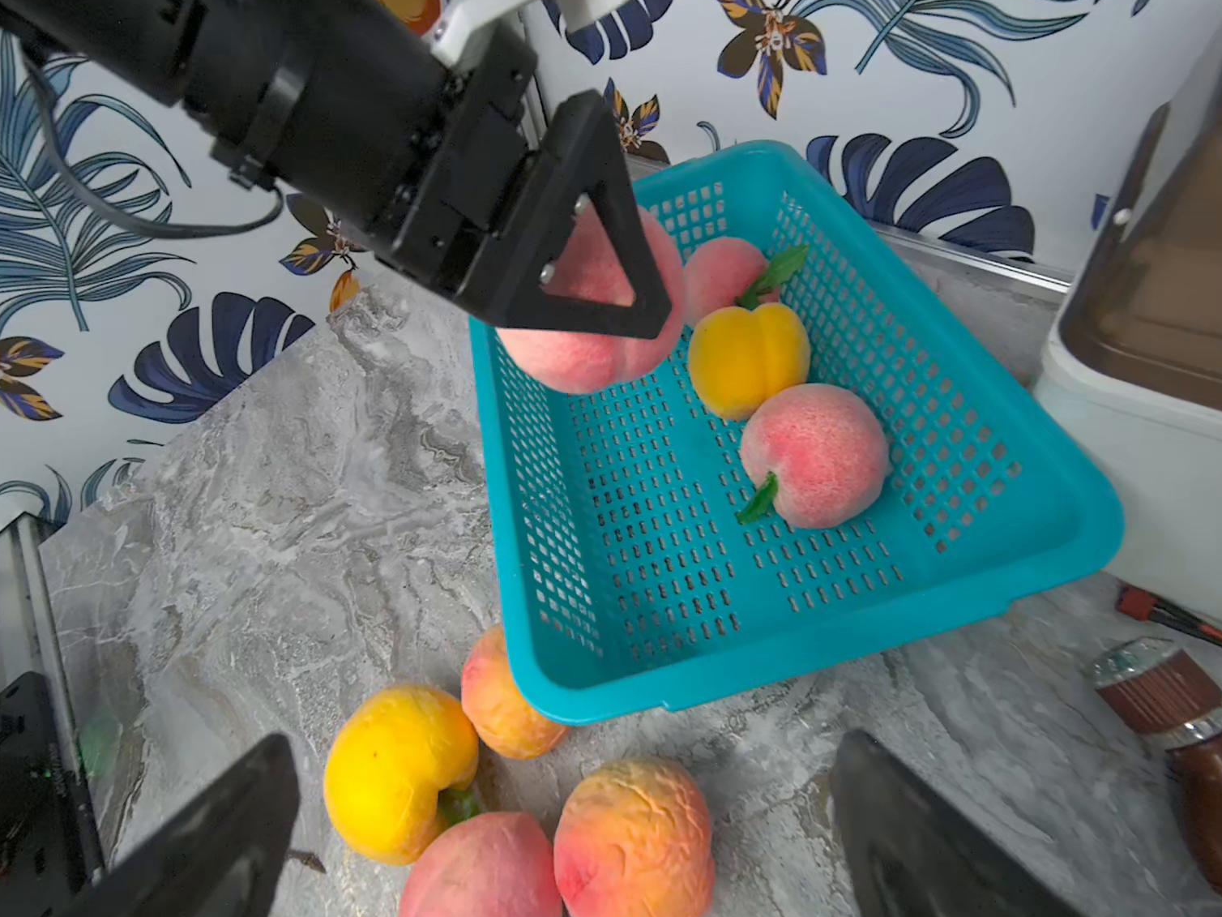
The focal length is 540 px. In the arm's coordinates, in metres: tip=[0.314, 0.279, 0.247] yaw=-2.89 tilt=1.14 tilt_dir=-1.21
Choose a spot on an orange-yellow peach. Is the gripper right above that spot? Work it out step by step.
Orange-yellow peach: pixel (634, 834)
Spot straight below the gripper: (660, 849)
Offset right in the picture ≈ -0.010 m
Offset up in the picture ≈ 0.005 m
Picture right, in the arm's axes = (cos(yaw), sin(yaw)) = (cos(-2.89), sin(-2.89)) = (-0.969, -0.249)
Picture up, in the arm's axes = (-sin(yaw), cos(yaw)) = (0.249, -0.969)
Move = offset right × picture right + offset up × picture up = -0.010 × (-0.969, -0.249) + 0.005 × (0.249, -0.969) = (0.011, -0.002) m
Goal = tip + move = (0.314, 0.279) + (0.011, -0.002) = (0.325, 0.277) m
Distance to move = √(0.011² + (-0.002)²) = 0.011 m
Lined up (within 0.02 m)? 0.011 < 0.02, so yes
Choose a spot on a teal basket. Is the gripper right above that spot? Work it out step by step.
Teal basket: pixel (672, 608)
Spot straight below the gripper: (660, 849)
Offset right in the picture ≈ 0.013 m
Offset up in the picture ≈ 0.120 m
Picture right, in the arm's axes = (cos(yaw), sin(yaw)) = (cos(-2.89), sin(-2.89)) = (-0.969, -0.249)
Picture up, in the arm's axes = (-sin(yaw), cos(yaw)) = (0.249, -0.969)
Move = offset right × picture right + offset up × picture up = 0.013 × (-0.969, -0.249) + 0.120 × (0.249, -0.969) = (0.017, -0.120) m
Goal = tip + move = (0.314, 0.279) + (0.017, -0.120) = (0.331, 0.159) m
Distance to move = √(0.017² + (-0.120)²) = 0.121 m
Lined up (within 0.02 m)? 0.121 ≥ 0.02, so no
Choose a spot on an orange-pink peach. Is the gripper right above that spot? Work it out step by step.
Orange-pink peach: pixel (477, 902)
Spot straight below the gripper: (660, 849)
Offset right in the picture ≈ -0.076 m
Offset up in the picture ≈ -0.017 m
Picture right, in the arm's axes = (cos(yaw), sin(yaw)) = (cos(-2.89), sin(-2.89)) = (-0.969, -0.249)
Picture up, in the arm's axes = (-sin(yaw), cos(yaw)) = (0.249, -0.969)
Move = offset right × picture right + offset up × picture up = -0.076 × (-0.969, -0.249) + (-0.017) × (0.249, -0.969) = (0.069, 0.035) m
Goal = tip + move = (0.314, 0.279) + (0.069, 0.035) = (0.383, 0.314) m
Distance to move = √(0.069² + 0.035²) = 0.077 m
Lined up (within 0.02 m)? 0.077 ≥ 0.02, so no
